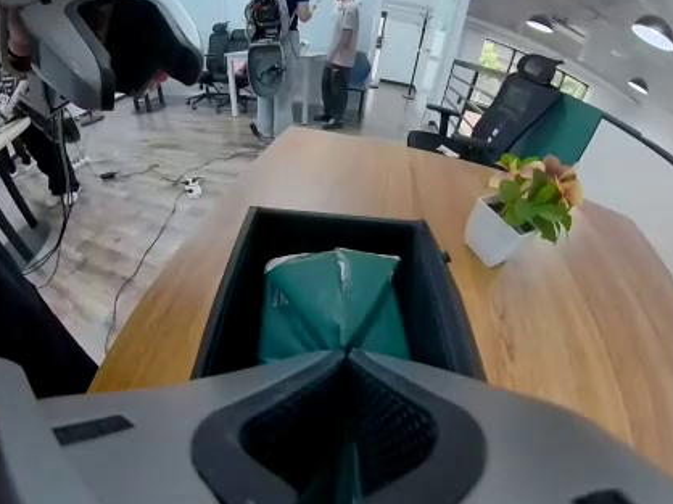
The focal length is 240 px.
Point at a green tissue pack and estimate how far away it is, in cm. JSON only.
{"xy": [330, 297], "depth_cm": 12.9}
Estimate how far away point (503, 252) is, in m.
0.251
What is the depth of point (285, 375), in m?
0.080
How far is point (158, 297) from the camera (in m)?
0.192
